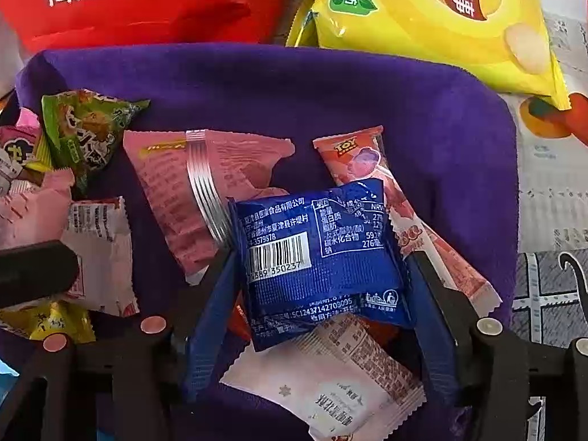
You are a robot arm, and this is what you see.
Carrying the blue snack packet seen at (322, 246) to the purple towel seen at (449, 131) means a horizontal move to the right in the frame.
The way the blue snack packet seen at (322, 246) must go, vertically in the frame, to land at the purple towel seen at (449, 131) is up.
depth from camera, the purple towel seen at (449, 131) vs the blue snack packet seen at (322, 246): farther
